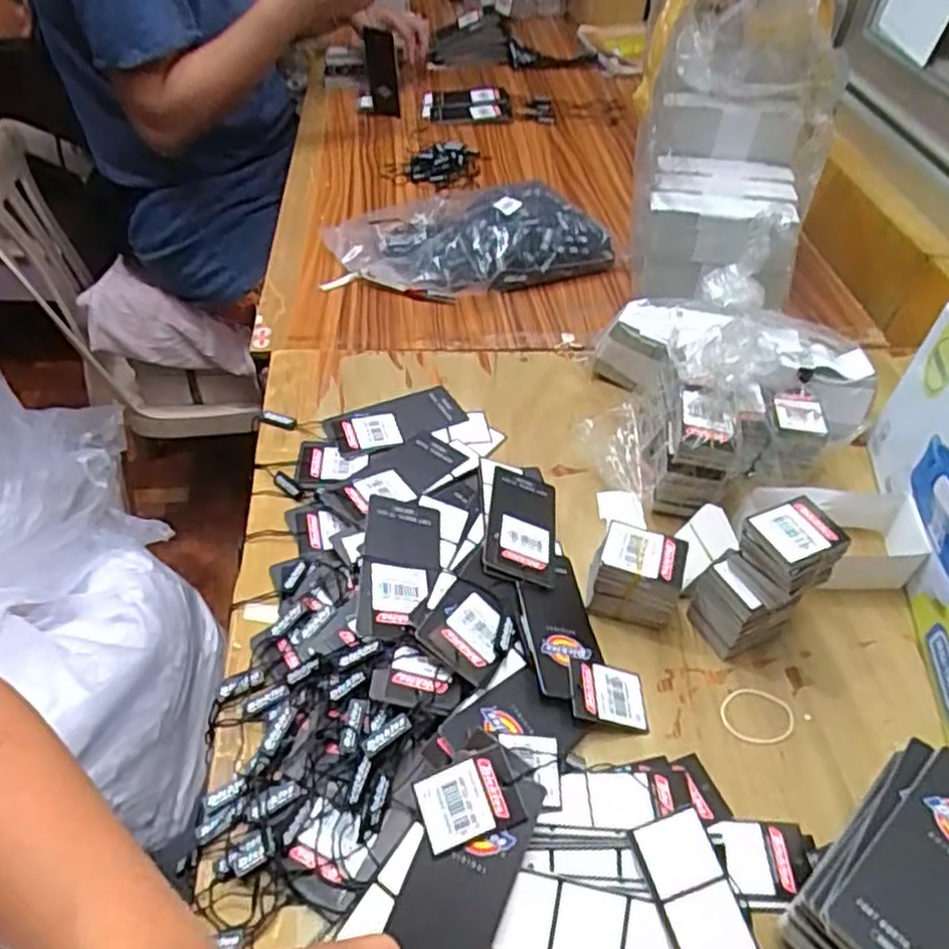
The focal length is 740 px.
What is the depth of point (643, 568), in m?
0.452
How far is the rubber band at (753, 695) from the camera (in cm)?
44.3
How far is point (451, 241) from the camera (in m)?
0.735
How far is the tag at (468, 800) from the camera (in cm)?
36.8
